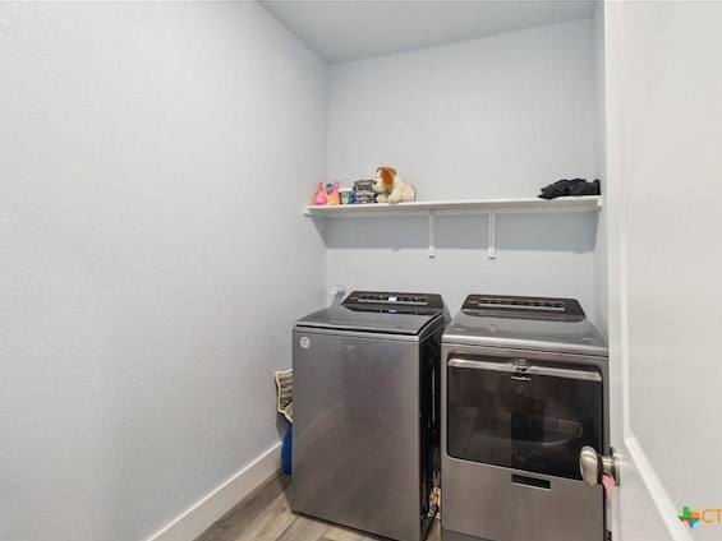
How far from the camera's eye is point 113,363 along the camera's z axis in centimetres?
131

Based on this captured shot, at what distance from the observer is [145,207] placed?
4.67ft

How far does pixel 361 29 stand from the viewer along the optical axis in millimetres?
2187

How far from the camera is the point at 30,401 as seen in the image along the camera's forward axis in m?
1.10

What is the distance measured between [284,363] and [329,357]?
23.3 inches

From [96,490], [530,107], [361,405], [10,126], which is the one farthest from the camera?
[530,107]

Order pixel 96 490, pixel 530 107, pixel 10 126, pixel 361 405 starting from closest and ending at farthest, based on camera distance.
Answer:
pixel 10 126 < pixel 96 490 < pixel 361 405 < pixel 530 107

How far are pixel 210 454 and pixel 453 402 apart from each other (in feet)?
3.81

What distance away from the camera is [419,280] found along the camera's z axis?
2.39m

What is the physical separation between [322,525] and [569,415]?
4.13 feet

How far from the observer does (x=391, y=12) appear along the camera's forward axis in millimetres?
2004

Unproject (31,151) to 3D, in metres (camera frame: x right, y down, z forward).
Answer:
(-0.97, -0.35, 1.10)

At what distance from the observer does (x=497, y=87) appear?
2189 millimetres

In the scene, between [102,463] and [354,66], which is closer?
[102,463]

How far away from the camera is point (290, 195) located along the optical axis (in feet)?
7.38

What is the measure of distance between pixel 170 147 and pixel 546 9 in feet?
6.85

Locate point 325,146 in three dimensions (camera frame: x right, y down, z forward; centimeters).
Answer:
(-26, -92, 262)

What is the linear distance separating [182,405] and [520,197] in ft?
6.94

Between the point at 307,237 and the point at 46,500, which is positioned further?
the point at 307,237

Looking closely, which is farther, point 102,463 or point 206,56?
point 206,56

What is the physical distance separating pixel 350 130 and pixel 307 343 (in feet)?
5.30

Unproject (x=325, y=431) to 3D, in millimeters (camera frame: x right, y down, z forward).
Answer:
(-169, 781, 1723)

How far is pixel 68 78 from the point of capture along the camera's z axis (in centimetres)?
118
